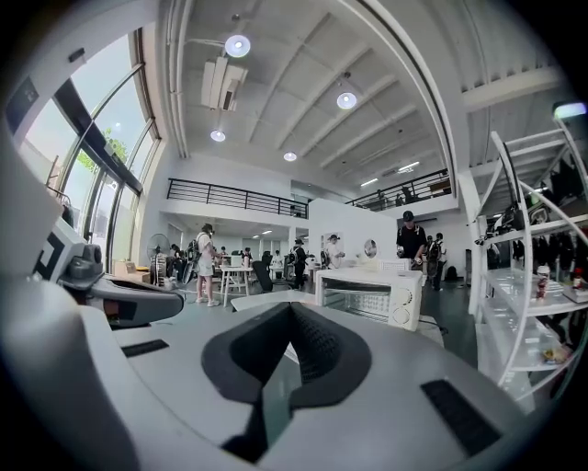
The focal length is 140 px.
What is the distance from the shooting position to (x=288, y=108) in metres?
3.848

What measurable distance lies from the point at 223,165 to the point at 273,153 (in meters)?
2.325

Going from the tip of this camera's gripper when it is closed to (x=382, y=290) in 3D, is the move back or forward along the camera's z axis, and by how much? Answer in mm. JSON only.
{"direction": "forward", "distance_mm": 328}

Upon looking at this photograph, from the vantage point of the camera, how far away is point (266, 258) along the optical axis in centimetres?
459.8

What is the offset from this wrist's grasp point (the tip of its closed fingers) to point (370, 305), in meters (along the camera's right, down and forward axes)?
(0.418, 0.327, 0.521)

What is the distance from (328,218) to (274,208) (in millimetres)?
2317

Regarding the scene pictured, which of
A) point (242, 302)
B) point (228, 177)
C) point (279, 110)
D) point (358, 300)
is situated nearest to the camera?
point (358, 300)

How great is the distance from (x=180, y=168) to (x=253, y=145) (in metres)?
3.257

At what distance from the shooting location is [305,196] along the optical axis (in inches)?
271.33

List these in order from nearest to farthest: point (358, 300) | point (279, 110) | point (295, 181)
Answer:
point (358, 300) → point (279, 110) → point (295, 181)

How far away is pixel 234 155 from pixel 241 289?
5.290m

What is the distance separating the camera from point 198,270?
2625mm

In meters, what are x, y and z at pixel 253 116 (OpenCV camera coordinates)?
(-1.425, -4.229, 4.027)

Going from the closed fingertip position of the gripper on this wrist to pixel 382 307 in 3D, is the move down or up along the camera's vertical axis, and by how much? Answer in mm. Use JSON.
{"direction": "down", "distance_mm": 314}

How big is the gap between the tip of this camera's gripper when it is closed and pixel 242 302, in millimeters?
940

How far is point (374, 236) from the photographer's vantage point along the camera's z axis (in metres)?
3.747

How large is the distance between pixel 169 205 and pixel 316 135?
20.497 ft

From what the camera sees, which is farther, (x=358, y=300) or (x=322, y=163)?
(x=322, y=163)

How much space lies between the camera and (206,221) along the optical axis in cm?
504.0

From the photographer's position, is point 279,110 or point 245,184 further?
point 245,184

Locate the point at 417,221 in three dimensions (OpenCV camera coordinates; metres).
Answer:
(4.126, -0.412, 3.670)

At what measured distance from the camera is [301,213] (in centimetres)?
646.3

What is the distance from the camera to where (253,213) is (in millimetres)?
5416

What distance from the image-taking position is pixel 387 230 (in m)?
3.479

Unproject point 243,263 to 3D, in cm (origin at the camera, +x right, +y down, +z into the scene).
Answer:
(-110.1, 67.4, 300.3)

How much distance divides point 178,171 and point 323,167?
6.462 m

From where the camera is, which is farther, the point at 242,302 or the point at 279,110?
the point at 279,110
